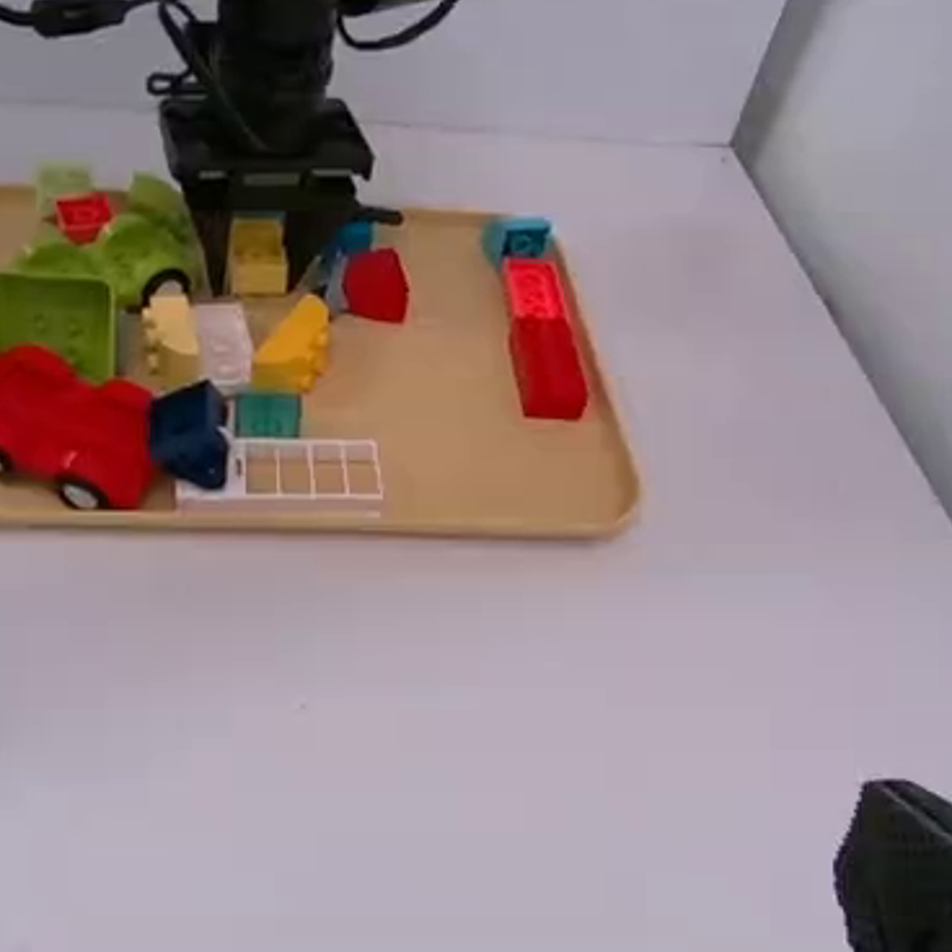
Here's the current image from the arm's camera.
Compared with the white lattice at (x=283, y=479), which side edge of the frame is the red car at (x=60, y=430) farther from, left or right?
right
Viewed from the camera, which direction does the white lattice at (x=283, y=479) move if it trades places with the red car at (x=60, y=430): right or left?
left
